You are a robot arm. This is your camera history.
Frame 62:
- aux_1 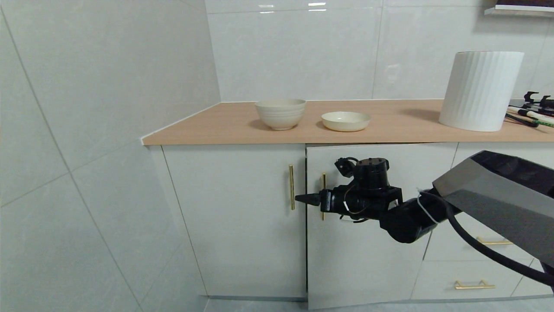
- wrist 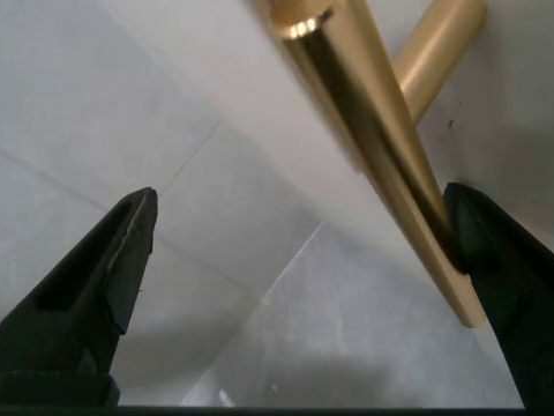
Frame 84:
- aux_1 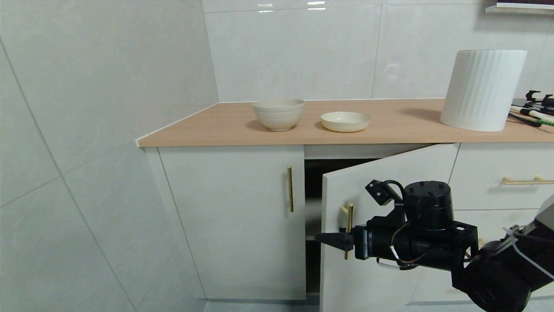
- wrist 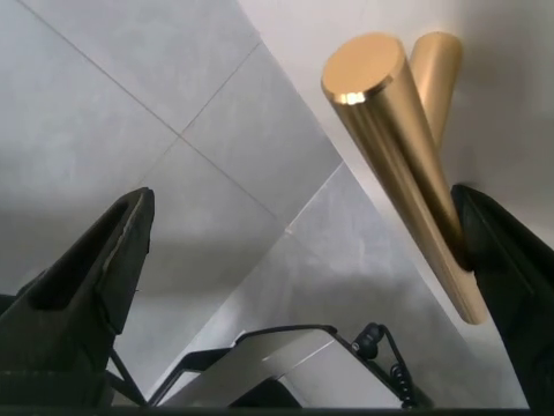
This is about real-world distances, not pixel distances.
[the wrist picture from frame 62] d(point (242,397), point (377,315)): 0.36 m
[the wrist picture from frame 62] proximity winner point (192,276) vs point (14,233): point (14,233)
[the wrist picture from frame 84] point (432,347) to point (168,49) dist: 0.67 m
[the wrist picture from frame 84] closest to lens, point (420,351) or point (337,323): point (420,351)
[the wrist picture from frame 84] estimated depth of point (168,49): 0.55 m
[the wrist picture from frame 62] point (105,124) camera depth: 0.52 m
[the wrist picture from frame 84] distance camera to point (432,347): 0.68 m
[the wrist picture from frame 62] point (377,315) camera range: 0.74 m
